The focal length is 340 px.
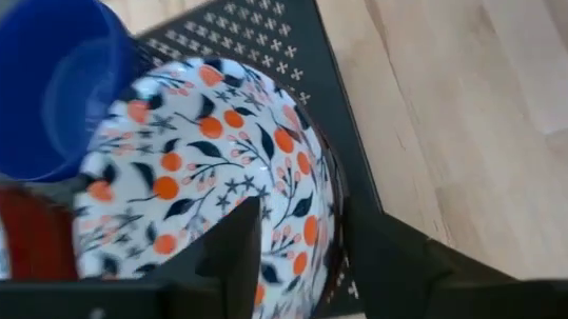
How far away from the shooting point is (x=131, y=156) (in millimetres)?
148

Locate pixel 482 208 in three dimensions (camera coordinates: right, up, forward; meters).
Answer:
(0.164, -0.041, 0.287)

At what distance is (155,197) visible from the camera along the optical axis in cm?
15.1

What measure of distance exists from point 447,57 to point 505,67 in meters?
0.047

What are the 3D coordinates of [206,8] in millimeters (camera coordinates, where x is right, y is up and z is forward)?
(-54, 105, 233)

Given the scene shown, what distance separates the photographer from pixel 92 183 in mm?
142

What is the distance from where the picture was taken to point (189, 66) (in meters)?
0.132

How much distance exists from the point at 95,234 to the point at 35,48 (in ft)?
0.513

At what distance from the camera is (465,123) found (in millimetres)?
301

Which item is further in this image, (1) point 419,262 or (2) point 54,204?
(2) point 54,204

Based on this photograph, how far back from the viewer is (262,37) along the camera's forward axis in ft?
0.712

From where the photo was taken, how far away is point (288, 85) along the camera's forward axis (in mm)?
207

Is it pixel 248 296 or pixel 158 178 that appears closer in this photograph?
pixel 248 296

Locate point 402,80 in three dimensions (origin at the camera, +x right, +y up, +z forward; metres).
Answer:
(0.110, 0.074, 0.322)

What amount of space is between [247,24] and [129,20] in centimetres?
28.7

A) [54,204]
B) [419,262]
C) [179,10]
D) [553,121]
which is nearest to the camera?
[419,262]

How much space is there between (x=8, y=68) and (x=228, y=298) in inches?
9.52

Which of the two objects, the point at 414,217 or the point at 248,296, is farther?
the point at 414,217

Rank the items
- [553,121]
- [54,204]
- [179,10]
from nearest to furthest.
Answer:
1. [54,204]
2. [553,121]
3. [179,10]

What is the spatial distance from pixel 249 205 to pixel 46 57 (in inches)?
8.50

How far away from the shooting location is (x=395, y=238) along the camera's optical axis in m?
0.075

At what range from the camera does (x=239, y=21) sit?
224 millimetres
